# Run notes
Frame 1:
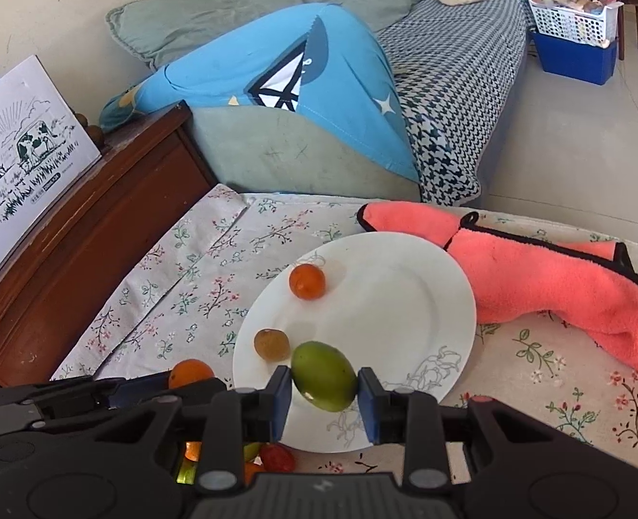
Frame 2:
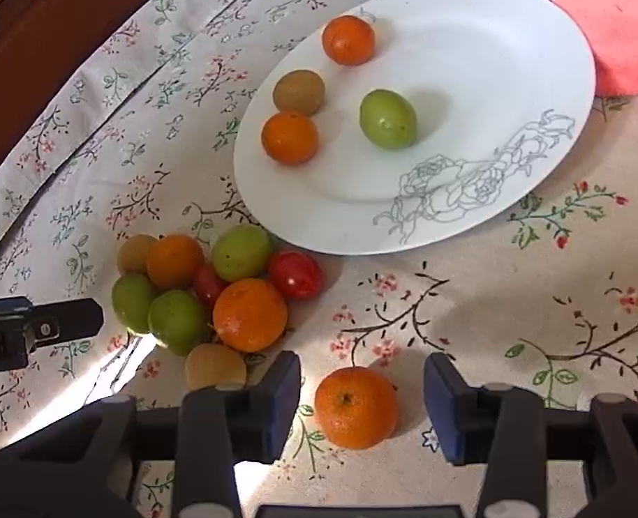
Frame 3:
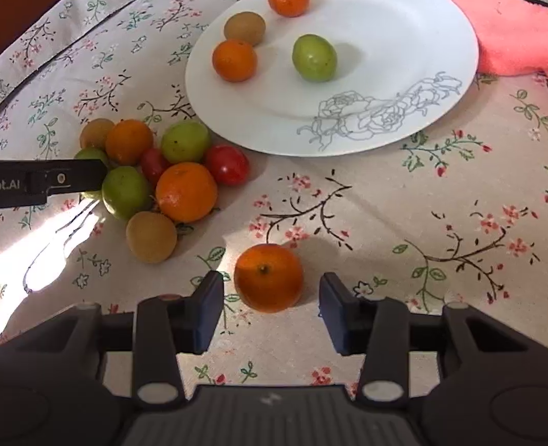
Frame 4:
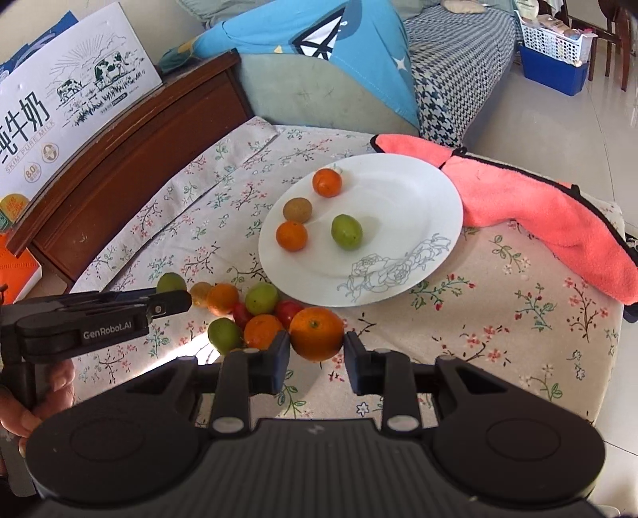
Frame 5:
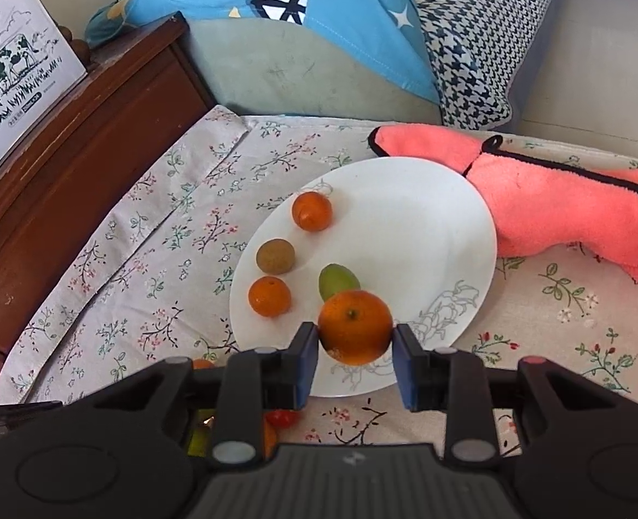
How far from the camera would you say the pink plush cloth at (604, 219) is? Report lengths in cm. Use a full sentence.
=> Seen from the camera, the pink plush cloth at (604, 219) lies at a depth of 20 cm.
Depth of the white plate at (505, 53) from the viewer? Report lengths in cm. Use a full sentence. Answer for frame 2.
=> In camera coordinates, the white plate at (505, 53) has a depth of 26 cm.
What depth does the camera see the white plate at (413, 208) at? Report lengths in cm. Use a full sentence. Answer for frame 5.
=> The white plate at (413, 208) appears at a camera distance of 31 cm.
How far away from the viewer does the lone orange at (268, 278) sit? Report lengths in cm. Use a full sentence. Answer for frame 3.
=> Looking through the camera, the lone orange at (268, 278) is about 15 cm away.
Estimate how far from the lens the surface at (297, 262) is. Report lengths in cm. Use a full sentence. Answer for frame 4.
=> The picture puts the surface at (297, 262) at a depth of 28 cm.
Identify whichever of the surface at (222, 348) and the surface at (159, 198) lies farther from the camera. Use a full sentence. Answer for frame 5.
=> As for the surface at (222, 348) and the surface at (159, 198), the farther away is the surface at (159, 198).
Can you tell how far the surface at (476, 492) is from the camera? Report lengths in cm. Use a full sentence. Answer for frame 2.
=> The estimated depth of the surface at (476, 492) from the camera is 17 cm.
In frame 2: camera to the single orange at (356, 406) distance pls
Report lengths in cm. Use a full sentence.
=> The camera sees the single orange at (356, 406) at a depth of 18 cm.
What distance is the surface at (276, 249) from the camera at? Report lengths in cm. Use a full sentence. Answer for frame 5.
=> Measured from the camera, the surface at (276, 249) is 31 cm away.
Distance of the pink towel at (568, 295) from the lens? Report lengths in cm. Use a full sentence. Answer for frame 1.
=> The camera is separated from the pink towel at (568, 295) by 20 cm.
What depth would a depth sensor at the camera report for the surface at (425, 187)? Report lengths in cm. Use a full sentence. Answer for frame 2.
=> The z-distance from the camera to the surface at (425, 187) is 24 cm.
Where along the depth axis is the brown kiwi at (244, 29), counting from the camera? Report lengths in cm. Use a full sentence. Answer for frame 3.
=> The brown kiwi at (244, 29) lies at roughly 25 cm from the camera.
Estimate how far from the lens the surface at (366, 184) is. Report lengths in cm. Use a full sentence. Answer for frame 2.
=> The surface at (366, 184) sits 26 cm from the camera.
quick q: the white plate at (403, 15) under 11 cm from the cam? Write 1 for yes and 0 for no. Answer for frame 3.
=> 0
